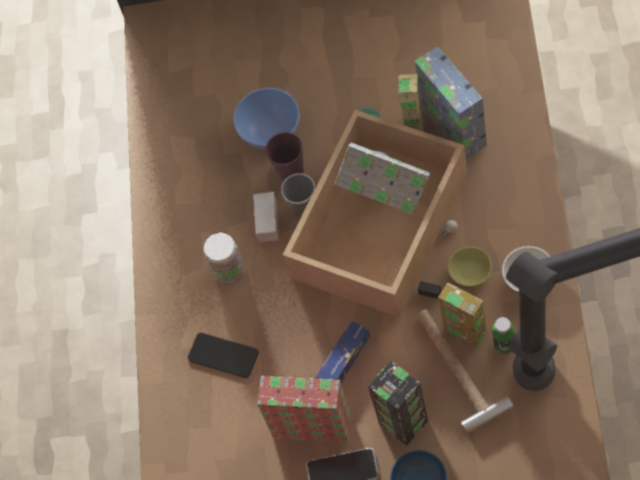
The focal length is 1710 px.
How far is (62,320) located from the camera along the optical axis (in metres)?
4.701

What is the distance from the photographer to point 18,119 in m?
5.014

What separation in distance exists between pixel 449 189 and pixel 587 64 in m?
1.293

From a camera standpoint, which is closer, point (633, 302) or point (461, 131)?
point (461, 131)

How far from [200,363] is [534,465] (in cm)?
74.6

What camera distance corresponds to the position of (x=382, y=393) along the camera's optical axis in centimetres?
336.2

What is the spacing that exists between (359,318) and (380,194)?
0.889 feet

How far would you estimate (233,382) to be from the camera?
3.651 meters

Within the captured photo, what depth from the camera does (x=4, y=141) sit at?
498.6 cm

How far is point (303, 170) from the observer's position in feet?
12.613

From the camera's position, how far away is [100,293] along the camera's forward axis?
185.94 inches

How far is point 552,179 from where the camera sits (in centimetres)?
376.6

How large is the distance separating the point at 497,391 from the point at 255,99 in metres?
0.892

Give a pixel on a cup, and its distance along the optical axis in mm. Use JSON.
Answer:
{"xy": [298, 192], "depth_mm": 3804}

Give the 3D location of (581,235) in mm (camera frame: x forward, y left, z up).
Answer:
(4609, -706, 12)

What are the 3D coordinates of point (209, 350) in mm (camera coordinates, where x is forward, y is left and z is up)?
(3683, 238, -238)

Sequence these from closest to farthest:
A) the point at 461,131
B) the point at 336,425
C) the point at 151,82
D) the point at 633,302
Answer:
the point at 336,425
the point at 461,131
the point at 151,82
the point at 633,302

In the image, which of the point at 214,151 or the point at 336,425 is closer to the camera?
the point at 336,425
